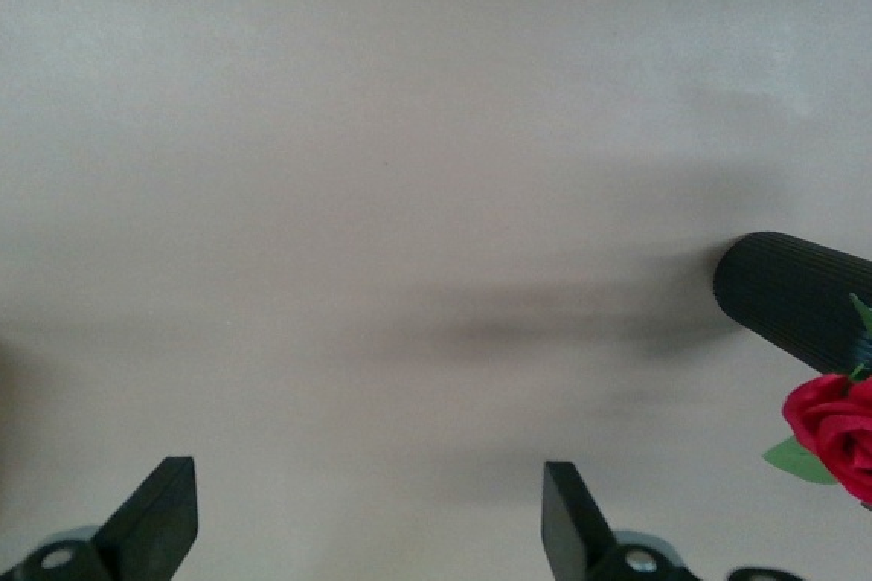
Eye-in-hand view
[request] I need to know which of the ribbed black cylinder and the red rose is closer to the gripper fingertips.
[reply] The red rose
